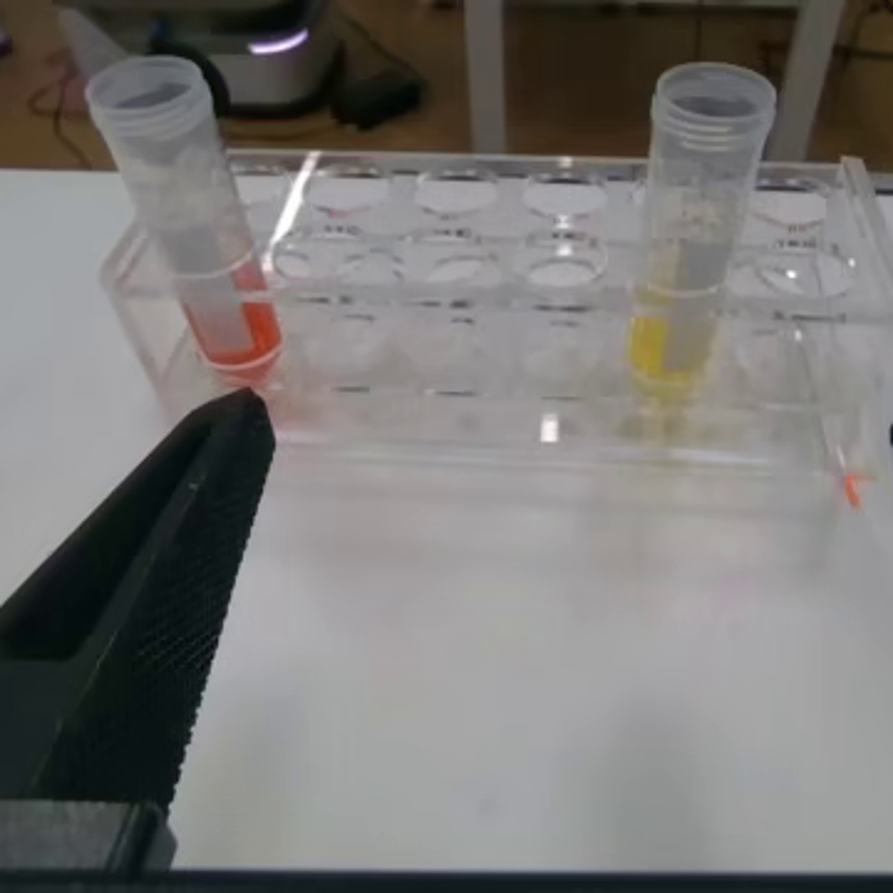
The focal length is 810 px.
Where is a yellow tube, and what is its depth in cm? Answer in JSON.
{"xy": [690, 236], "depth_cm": 22.1}
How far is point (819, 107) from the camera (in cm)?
192.5
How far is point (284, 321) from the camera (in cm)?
28.3
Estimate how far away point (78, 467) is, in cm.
28.7
